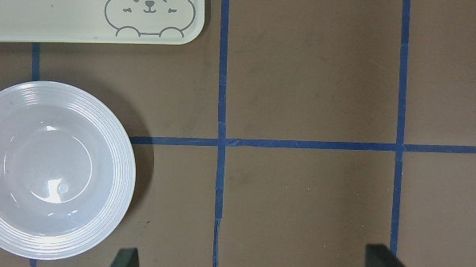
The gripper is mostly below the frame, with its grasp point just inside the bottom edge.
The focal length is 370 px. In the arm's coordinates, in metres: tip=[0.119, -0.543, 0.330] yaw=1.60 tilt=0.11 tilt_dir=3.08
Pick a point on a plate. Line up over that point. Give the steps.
Plate: pixel (47, 170)
Going straight down, the gripper lands at: (230, 167)
Error right in the picture ~ -0.240 m
Error up in the picture ~ 0.003 m
Picture right, in the arm's axes = (cos(yaw), sin(yaw)) = (cos(1.60), sin(1.60)) = (-0.029, 1.000)
Picture up, in the arm's axes = (-sin(yaw), cos(yaw)) = (-1.000, -0.029)
Move = error right * picture right + error up * picture up = -0.240 * (-0.029, 1.000) + 0.003 * (-1.000, -0.029) = (0.004, -0.240) m
New position = tip + move = (0.119, -0.543) + (0.004, -0.240) = (0.123, -0.783) m
Distance to move = sqrt(0.004**2 + (-0.240)**2) = 0.240 m
Lined up to begin with (within 0.02 m)? 0.240 >= 0.02, so no
